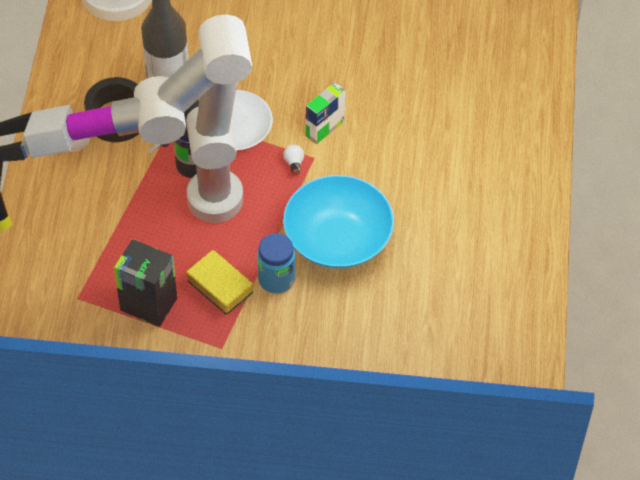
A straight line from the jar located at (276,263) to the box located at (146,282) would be 0.2 m long.
